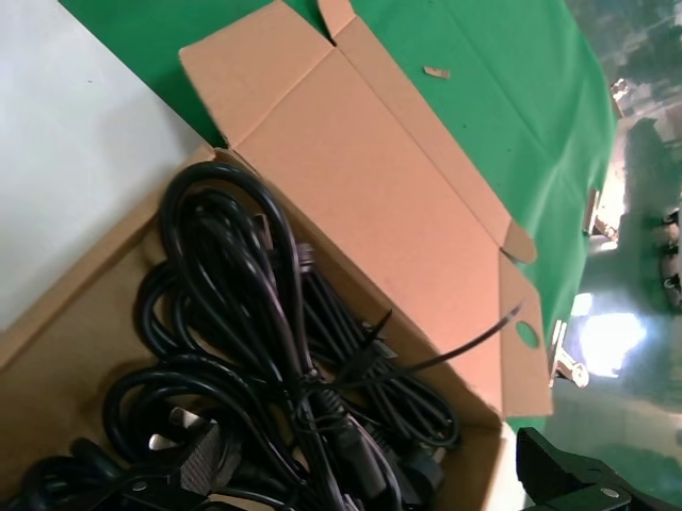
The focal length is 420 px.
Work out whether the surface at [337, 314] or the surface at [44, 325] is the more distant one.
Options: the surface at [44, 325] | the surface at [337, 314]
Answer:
the surface at [337, 314]
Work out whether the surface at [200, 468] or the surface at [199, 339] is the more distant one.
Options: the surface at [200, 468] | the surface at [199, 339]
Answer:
the surface at [199, 339]
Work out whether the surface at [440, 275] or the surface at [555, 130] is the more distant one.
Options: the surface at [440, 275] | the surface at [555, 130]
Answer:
the surface at [555, 130]
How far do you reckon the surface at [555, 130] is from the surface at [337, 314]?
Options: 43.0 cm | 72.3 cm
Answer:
43.0 cm
